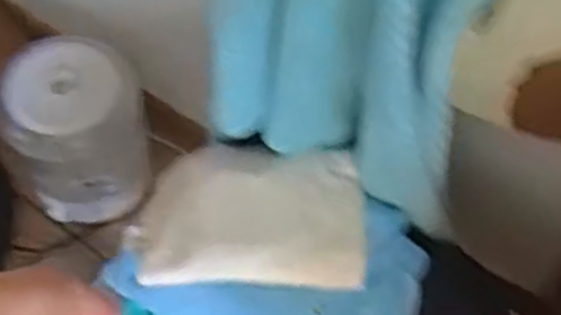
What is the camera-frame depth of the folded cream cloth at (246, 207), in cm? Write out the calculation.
Edge pixels: (123, 240), (366, 245)
True size across the line of sight ~ 22.3 cm
Apparent size = sqrt((366 - 123)**2 + (245 - 240)**2) = 243 px
Focal length ~ 880 px
Depth = focal length * true size / apparent size = 880 * 22.3 / 243 = 80.8 cm
